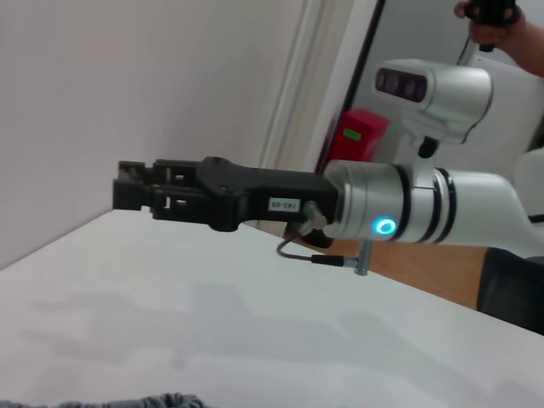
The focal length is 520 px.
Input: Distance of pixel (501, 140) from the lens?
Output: The z-distance from the camera to pixel (501, 140) is 2317 mm.
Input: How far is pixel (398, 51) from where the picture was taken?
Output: Relative to the camera, pixel (398, 51) sits at a depth of 2160 mm.
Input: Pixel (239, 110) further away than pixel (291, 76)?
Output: no
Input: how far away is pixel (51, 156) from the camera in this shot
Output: In camera coordinates, pixel (51, 156) has a depth of 505 mm.
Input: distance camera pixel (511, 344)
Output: From where the picture was taken, pixel (511, 344) is about 615 mm away.
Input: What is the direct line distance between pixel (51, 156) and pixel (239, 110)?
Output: The direct distance between pixel (51, 156) and pixel (239, 110) works out to 518 mm.
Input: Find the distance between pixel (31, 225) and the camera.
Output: Relative to the camera, pixel (31, 225) sits at a depth of 513 mm.
